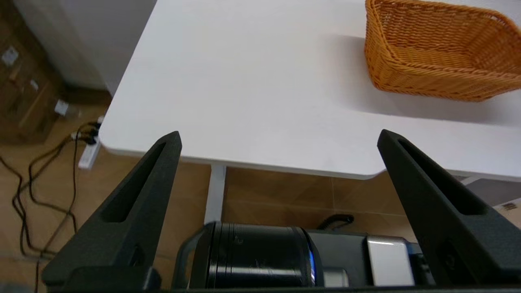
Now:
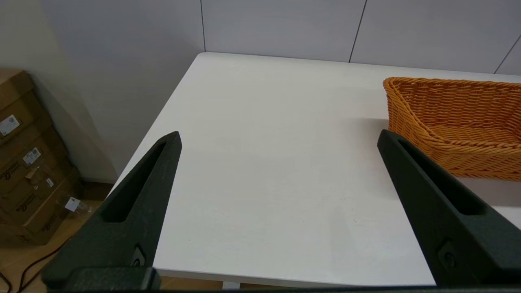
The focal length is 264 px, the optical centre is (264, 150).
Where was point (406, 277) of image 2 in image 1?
[350, 166]
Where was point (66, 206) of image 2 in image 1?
[55, 109]
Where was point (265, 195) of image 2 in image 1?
[249, 102]
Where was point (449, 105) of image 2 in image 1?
[423, 27]
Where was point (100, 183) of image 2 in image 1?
[85, 89]
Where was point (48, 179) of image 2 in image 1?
[32, 81]
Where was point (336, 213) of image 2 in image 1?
[305, 119]
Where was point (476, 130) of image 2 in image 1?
[441, 54]
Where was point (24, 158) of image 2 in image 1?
[3, 57]
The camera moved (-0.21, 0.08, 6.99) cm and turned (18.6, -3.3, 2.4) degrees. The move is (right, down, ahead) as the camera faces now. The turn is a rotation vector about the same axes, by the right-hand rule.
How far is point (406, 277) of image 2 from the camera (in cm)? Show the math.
Same point in image 1: (350, 166)
Lens distortion: small
Corrected for the turn = (350, 166) rotated by (-18.6, 3.3, -2.4) degrees = (377, 254)
Parallax in x = 377 - 406 = -29 px
Pixels from centre = 377 - 264 = 113 px
Depth = (focal length · move right - pixels from centre · move ahead) / parallax = (264 · (-0.21) - 113 · 6.99) / (-29) = (-55.44 - 789.87) / (-29) = -845.31 / (-29) = 29.1 cm
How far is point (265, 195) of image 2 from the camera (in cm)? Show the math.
Same point in image 1: (249, 102)
Lens distortion: small
Corrected for the turn = (249, 102) rotated by (-18.6, 3.3, -2.4) degrees = (264, 189)
Parallax in y = 189 - 195 = -6 px, too small to triangulate
Depth by eye ≈ 36.0 cm
